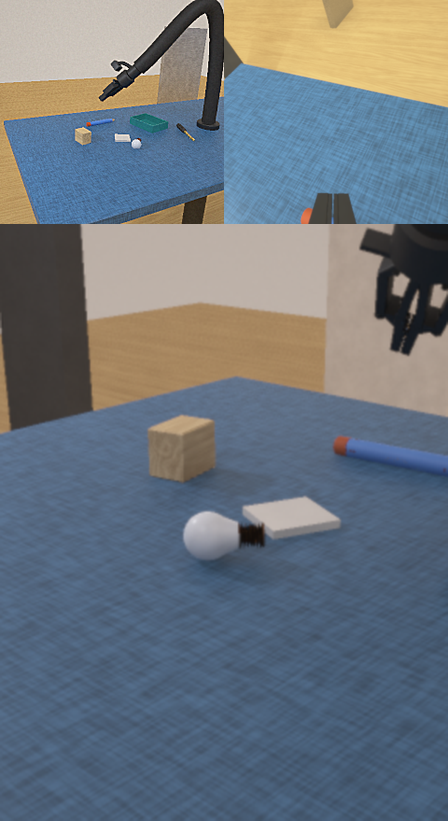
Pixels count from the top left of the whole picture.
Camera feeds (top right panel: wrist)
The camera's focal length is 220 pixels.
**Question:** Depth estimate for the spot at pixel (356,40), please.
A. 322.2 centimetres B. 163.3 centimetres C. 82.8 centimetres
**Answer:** B. 163.3 centimetres

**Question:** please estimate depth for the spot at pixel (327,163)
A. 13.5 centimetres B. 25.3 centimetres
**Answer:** B. 25.3 centimetres

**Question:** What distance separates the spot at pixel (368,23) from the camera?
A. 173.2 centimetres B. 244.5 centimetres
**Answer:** A. 173.2 centimetres

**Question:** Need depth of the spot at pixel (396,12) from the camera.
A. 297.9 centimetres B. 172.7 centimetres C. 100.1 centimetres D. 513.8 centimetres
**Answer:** B. 172.7 centimetres

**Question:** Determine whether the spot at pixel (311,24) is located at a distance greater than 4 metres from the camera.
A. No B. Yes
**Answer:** A. No

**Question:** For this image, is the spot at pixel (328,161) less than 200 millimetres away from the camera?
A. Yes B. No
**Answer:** B. No

